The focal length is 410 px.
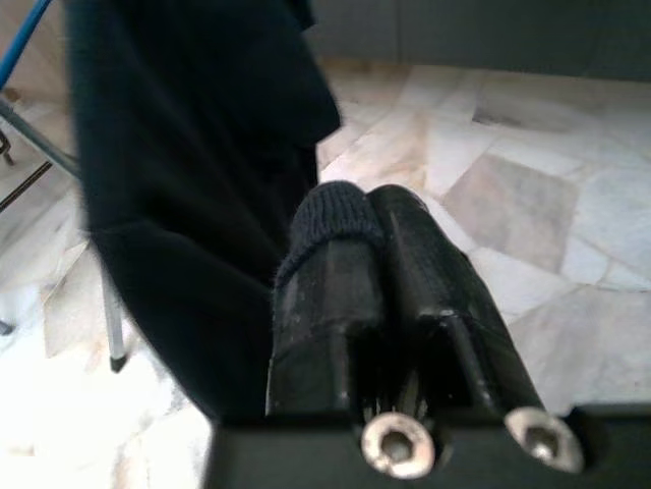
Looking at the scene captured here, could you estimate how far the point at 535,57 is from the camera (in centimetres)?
82.9

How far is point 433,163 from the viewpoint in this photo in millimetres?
1036

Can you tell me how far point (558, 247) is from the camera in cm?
83.2

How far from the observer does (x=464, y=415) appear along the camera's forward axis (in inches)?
2.37

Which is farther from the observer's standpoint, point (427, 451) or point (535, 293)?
point (535, 293)

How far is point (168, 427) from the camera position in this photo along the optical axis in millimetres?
770

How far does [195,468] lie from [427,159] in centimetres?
85.1

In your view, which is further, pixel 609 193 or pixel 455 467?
pixel 609 193

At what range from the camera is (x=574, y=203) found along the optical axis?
0.885m

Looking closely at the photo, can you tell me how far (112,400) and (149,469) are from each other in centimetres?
17.0

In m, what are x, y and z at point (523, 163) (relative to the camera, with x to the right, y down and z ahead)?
(0.476, -0.180, 0.979)

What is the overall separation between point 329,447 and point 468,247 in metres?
0.874

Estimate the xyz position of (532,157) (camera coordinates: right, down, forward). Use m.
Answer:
(0.502, -0.196, 0.985)

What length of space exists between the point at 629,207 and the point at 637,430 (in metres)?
1.005

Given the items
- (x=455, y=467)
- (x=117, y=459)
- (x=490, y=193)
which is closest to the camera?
(x=455, y=467)

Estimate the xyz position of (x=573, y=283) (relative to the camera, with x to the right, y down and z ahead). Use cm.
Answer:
(47.9, 8.7, 78.4)

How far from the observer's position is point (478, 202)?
3.067 feet

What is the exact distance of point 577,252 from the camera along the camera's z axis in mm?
819

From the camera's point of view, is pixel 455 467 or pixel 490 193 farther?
pixel 490 193

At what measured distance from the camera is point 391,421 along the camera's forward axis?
0.056 m

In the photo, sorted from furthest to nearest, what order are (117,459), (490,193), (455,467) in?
(490,193), (117,459), (455,467)

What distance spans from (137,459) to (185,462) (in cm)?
9.7

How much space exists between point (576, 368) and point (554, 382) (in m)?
0.047
